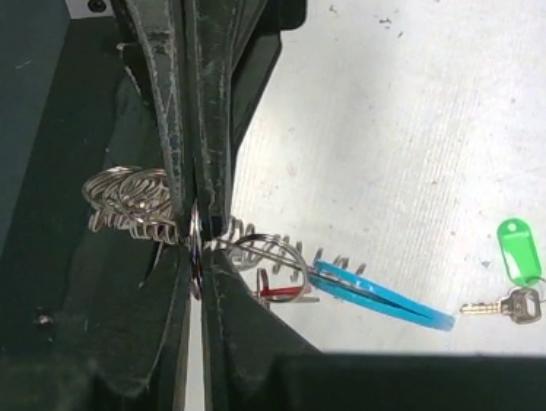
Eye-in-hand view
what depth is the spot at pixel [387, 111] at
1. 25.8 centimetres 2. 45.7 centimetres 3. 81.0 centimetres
2
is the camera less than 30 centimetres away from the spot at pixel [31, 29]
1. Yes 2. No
2
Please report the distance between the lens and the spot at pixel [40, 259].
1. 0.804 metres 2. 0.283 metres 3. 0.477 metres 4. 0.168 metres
3
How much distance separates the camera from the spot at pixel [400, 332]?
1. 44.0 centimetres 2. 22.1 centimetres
1
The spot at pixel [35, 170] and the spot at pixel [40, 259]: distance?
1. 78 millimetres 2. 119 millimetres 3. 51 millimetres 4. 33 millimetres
1
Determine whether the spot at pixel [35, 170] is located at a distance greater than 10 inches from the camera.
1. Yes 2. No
1
